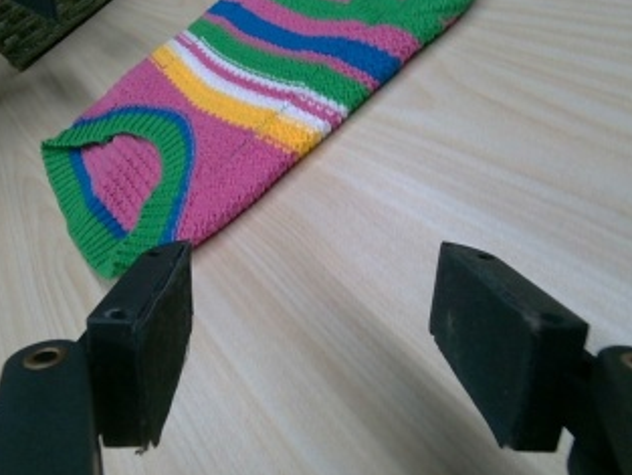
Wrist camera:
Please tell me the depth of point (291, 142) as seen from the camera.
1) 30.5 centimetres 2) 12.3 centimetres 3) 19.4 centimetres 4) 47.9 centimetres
3
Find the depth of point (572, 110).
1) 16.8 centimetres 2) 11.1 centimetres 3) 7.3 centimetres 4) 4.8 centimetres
1
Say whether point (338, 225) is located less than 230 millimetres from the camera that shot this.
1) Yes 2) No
1
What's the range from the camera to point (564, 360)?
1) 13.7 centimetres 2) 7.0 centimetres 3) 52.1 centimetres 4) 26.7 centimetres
2
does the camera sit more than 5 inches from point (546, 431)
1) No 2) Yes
1
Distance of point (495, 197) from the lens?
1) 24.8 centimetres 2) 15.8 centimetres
2
